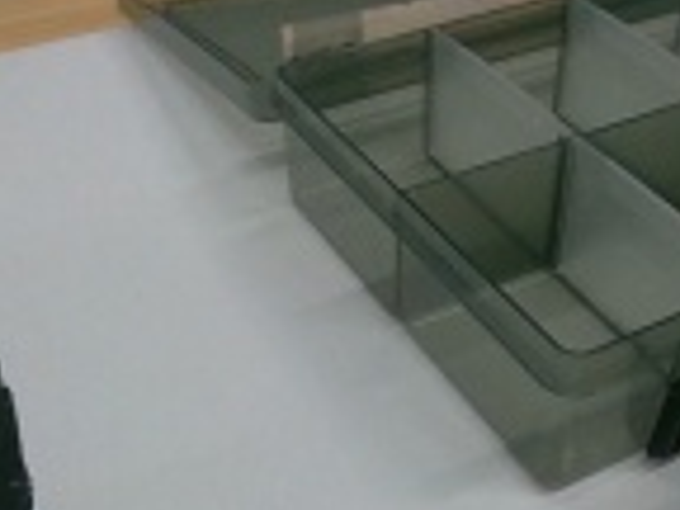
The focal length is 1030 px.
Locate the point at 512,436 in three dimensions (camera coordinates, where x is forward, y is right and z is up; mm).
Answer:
(221, 38, -40)

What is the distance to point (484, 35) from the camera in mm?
304

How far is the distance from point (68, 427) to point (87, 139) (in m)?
0.122

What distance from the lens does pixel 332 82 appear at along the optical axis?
28.9 cm

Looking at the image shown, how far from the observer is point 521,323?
0.196 metres

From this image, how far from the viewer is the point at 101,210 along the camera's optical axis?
0.980 ft

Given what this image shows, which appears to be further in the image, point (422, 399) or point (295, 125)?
point (295, 125)

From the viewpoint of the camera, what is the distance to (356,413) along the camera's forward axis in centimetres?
23.5

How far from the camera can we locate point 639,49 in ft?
0.954

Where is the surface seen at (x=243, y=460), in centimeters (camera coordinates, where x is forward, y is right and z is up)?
(22.5, -2.1, -4.6)

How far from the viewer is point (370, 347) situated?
0.252 meters

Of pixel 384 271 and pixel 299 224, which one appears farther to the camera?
pixel 299 224

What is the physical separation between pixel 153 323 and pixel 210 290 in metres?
0.018

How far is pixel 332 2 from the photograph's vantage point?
0.395m

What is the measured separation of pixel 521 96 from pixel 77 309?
0.126 metres

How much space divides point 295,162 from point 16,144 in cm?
9.6

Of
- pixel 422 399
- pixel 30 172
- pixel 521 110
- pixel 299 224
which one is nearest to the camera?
pixel 422 399

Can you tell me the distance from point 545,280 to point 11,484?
0.199 m

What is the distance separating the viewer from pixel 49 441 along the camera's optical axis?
230mm

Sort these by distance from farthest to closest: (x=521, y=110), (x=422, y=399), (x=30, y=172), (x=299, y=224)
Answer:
(x=30, y=172) → (x=299, y=224) → (x=521, y=110) → (x=422, y=399)

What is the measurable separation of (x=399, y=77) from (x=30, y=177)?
0.369ft

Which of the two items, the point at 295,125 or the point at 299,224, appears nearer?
the point at 295,125

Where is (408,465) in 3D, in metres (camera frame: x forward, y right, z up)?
(0.222, 0.015, -0.046)
